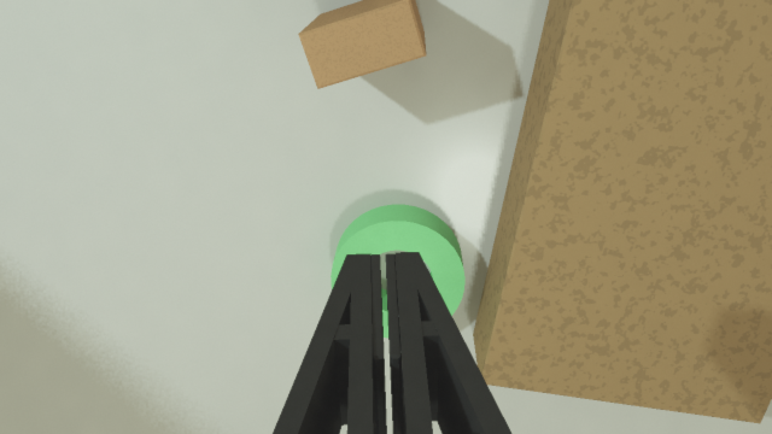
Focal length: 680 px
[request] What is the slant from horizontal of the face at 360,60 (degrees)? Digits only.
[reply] 0
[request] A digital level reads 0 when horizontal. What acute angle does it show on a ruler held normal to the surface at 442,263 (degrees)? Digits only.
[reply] 90
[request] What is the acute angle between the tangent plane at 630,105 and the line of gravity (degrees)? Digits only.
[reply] 90
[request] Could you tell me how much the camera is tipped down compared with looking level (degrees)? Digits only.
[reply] 67
